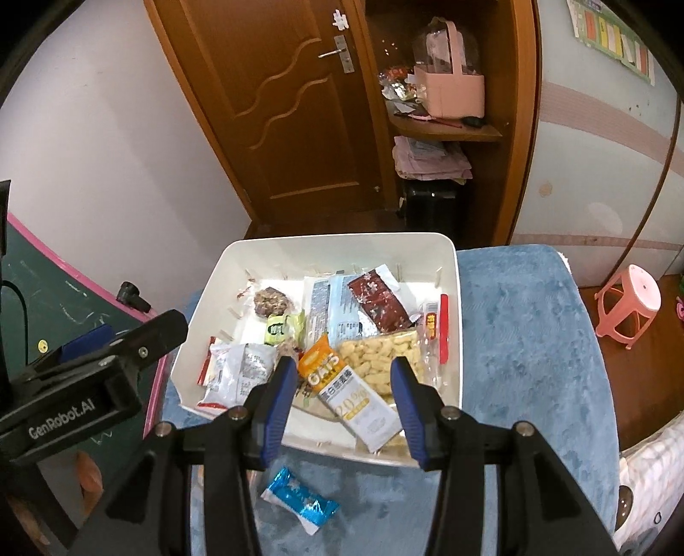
Query: Quick sanity check: the spot at pixel (x=206, y=343) more than 20 inches out from the camera?
Result: no
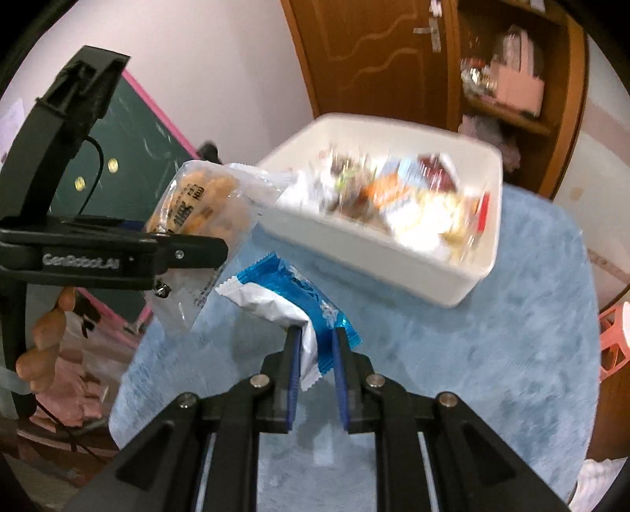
Query: Quick sanity check: the spot at pixel (x=222, y=116) more than 20 inches out from the camera?
Result: yes
